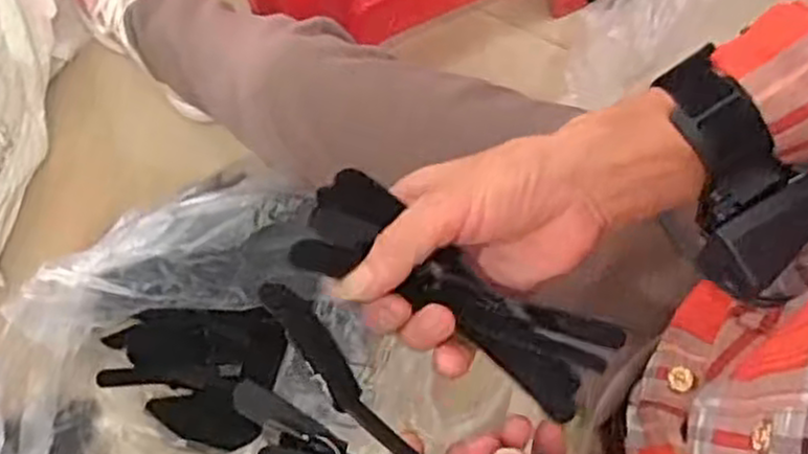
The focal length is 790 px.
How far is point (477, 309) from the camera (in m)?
0.326
